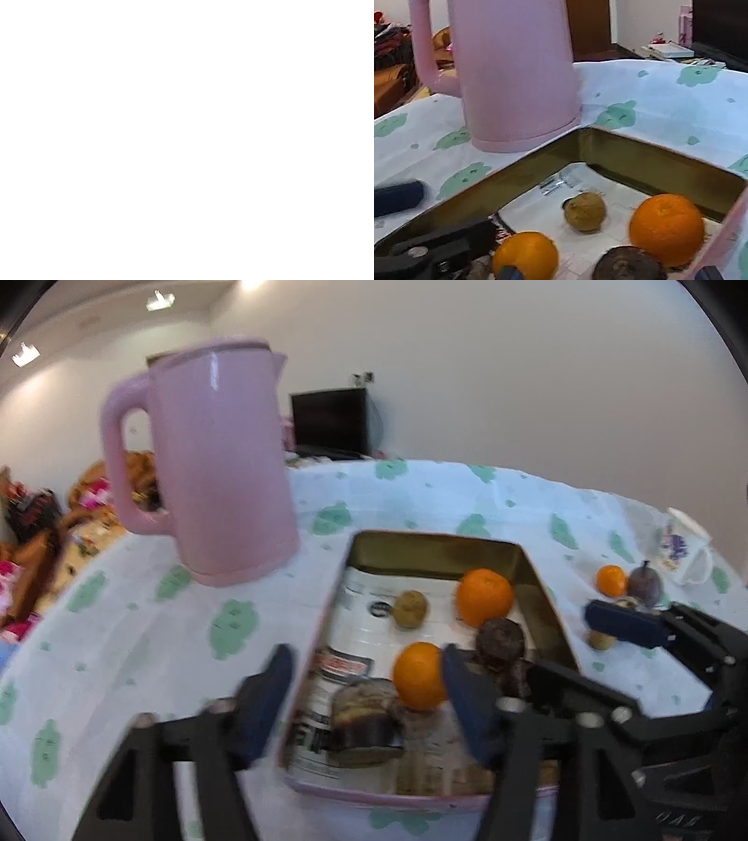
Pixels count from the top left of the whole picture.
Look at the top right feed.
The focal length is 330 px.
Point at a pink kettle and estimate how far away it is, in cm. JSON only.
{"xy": [510, 43], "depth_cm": 28.8}
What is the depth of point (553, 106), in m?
0.34
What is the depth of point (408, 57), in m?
3.08
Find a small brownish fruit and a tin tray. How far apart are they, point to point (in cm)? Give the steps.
Small brownish fruit: at (584, 212), depth ≈ 21.9 cm
Tin tray: at (732, 186), depth ≈ 20.5 cm
Difference across the image ≈ 9.9 cm
Depth difference = 21.9 - 20.5 = 1.4 cm
Distance = sqrt(difference across the image^2 + depth difference^2) = sqrt(9.9^2 + 1.4^2) = 10.0 cm
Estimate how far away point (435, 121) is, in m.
0.40
